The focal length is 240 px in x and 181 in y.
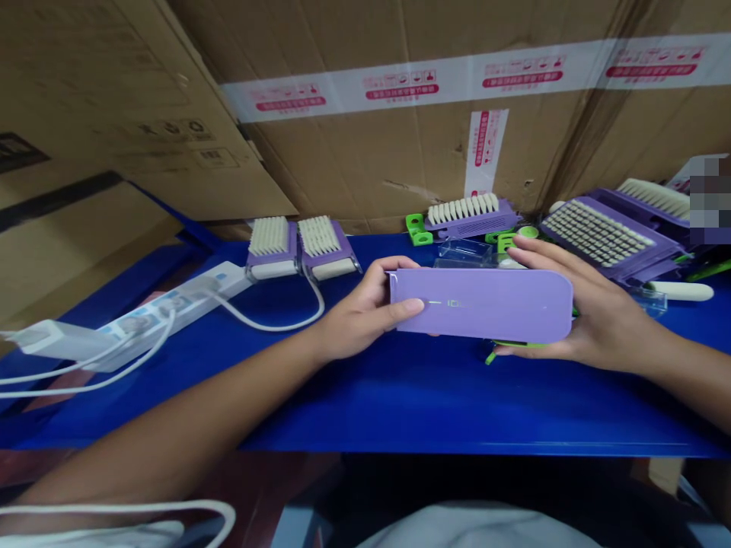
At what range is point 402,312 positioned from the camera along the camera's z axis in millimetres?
192

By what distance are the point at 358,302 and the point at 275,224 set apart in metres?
0.302

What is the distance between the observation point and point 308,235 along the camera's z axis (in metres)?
0.399

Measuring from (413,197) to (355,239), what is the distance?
0.465 feet

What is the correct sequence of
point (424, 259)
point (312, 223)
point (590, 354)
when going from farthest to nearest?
point (312, 223) > point (424, 259) > point (590, 354)

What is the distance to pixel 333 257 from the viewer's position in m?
0.380

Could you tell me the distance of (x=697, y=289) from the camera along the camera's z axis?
0.213m

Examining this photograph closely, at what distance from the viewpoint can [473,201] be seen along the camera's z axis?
1.138ft

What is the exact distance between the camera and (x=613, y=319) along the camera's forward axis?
0.134 m

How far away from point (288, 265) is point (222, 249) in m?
0.222

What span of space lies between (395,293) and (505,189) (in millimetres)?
316

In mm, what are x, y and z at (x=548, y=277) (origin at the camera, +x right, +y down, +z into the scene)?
(131, 3, 151)

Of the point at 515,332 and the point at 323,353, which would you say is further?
the point at 323,353

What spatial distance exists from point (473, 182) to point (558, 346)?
32.9 cm

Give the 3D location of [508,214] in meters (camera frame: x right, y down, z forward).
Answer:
(0.213, -0.118, 0.324)

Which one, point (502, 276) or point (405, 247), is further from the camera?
point (405, 247)

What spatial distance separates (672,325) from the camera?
232 mm

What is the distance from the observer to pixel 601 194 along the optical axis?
0.283 metres

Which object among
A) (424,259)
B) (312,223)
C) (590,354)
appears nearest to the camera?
(590,354)

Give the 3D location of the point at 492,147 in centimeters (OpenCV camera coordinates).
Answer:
(17.3, -23.0, 30.0)

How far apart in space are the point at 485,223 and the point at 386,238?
174 mm

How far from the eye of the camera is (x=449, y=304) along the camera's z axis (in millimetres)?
186
